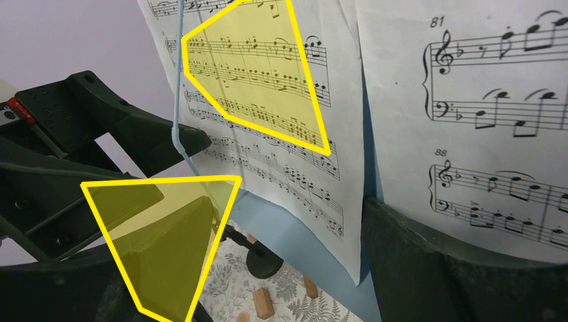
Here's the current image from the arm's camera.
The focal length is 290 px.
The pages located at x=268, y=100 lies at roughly 16.3 cm from the camera.
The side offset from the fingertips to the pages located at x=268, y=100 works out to 1.0 cm left.
